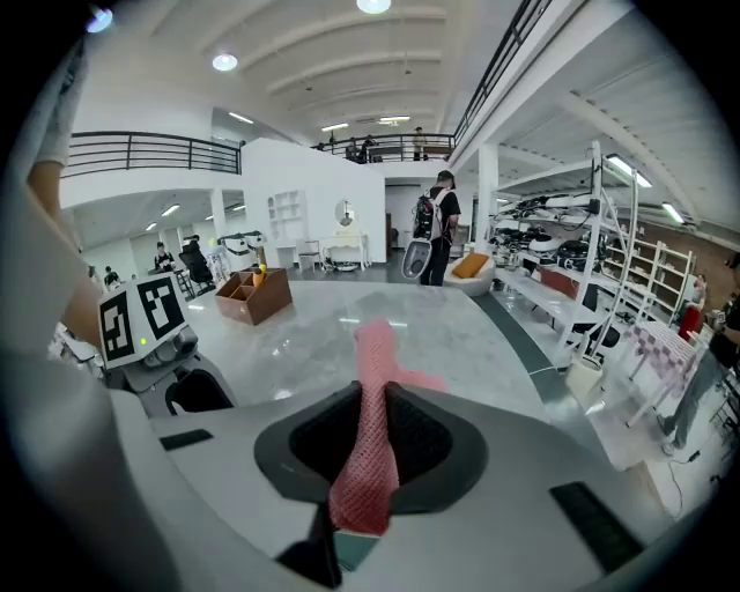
Seen from the camera, the surface at (x=234, y=191) lies further off than the surface at (x=394, y=398) by about 3.4 metres.
From where the picture was taken, the surface at (x=490, y=305) is about 2.1 metres away.
Checking the surface at (x=291, y=268) against the surface at (x=522, y=204), the farther from the camera turns out to be the surface at (x=291, y=268).
Along the camera's viewing axis, the surface at (x=309, y=235) is 4.0 metres out.
The surface at (x=453, y=161) has a depth from the camera of 3.6 metres.
